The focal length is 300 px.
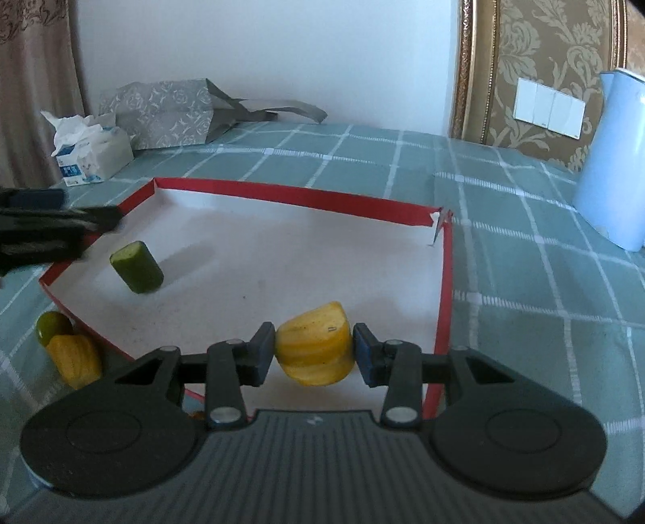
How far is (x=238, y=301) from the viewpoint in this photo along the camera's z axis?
21.4 centimetres

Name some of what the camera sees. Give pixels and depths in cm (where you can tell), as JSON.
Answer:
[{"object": "pale blue kettle", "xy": [613, 161]}, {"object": "small green fruit", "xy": [53, 327]}, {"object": "red-rimmed white tray", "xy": [282, 190], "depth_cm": 27.4}, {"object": "tissue box", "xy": [91, 155], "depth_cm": 37.5}, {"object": "grey bag", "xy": [169, 113], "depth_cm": 45.2}]

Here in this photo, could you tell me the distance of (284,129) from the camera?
510mm

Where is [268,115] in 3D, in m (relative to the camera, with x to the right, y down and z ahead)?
(-0.089, -0.281, 0.554)

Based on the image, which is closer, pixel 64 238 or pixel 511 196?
pixel 64 238

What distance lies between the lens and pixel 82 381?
143mm

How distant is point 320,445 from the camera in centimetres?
4.8

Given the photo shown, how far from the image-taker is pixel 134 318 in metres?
0.202

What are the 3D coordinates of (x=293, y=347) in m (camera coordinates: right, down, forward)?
(-0.008, 0.040, 0.126)

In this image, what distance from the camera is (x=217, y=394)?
0.064 meters

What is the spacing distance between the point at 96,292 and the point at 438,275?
293 mm

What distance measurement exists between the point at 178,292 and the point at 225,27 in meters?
0.721

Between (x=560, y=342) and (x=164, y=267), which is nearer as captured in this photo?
(x=560, y=342)

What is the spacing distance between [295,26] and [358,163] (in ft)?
1.494

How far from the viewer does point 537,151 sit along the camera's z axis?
0.482m

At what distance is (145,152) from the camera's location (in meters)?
0.494

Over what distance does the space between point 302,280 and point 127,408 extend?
180 mm

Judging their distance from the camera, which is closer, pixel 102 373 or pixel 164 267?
pixel 102 373
